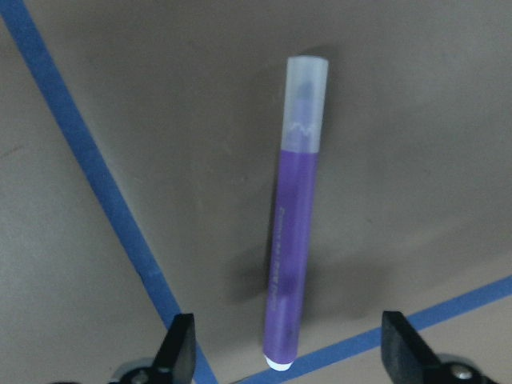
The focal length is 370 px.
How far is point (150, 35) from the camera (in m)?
0.147
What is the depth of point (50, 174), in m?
0.158
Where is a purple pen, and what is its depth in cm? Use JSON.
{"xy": [292, 233], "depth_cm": 16.1}
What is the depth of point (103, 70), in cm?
14.9
